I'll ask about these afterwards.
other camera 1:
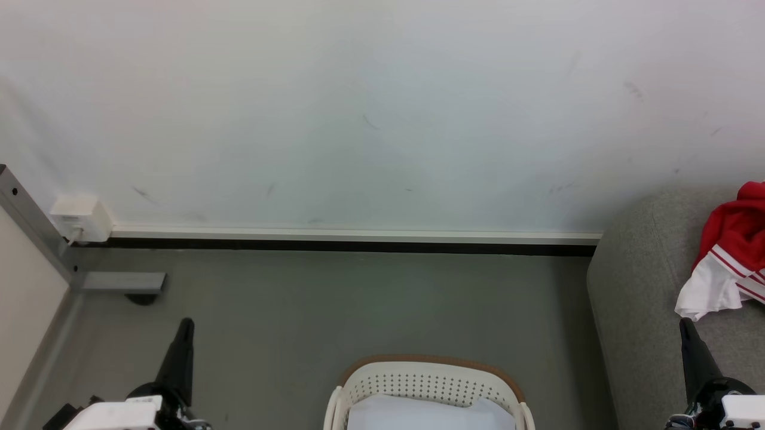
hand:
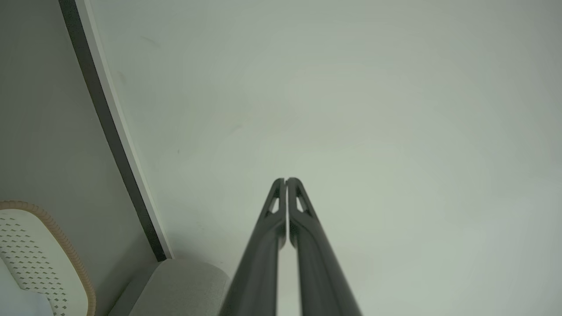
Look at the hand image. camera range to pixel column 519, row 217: 668 millimeters
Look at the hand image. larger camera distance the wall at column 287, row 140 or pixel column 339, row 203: pixel column 339, row 203
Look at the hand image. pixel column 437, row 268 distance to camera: 796 millimeters
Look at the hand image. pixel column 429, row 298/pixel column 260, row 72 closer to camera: pixel column 260, row 72
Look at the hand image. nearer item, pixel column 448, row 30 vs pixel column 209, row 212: pixel column 448, row 30
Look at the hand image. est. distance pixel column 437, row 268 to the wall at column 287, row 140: 772 millimeters
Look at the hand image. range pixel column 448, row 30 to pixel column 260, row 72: 431 millimeters
